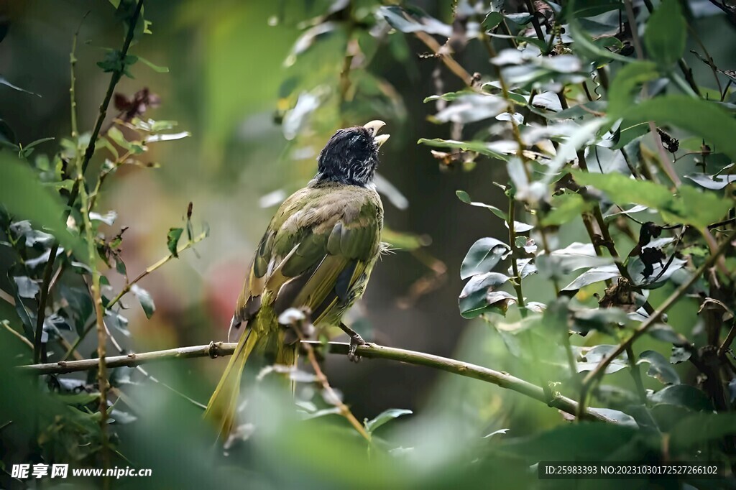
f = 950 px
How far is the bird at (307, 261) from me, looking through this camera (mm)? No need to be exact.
The camera is separated from the bird at (307, 261) by 562 mm.
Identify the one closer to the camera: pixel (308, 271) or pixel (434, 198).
Weighing pixel (308, 271) against pixel (434, 198) for camera distance, the nearer is pixel (308, 271).
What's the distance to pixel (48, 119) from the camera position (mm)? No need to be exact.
Pixel (48, 119) appears at a camera distance of 530 mm.
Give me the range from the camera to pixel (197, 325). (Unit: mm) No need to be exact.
Seen from the camera, pixel (197, 325) lies at a depth of 665 mm.
